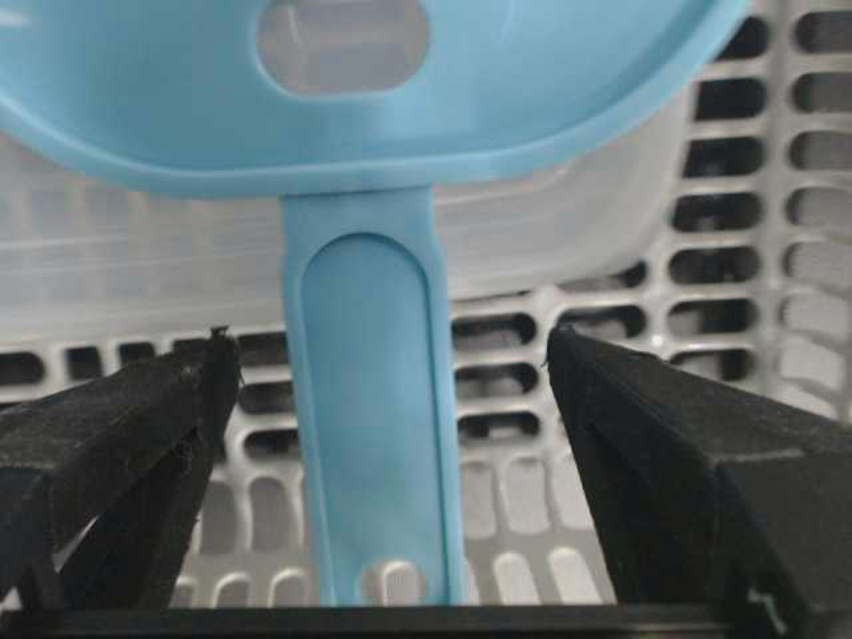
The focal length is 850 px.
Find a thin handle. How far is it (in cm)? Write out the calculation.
Pixel: (365, 269)
Edge pixels: (298, 405), (453, 394)
Span in the image = √((453 − 298)² + (405 − 394)²) = 155 px
Physical span ≈ 2.5 cm
Distance = focal length × physical span / span in the image = 850 × 2.5 / 155 = 13.7 cm
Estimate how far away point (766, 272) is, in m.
0.21
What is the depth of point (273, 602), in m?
0.22
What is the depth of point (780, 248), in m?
0.21
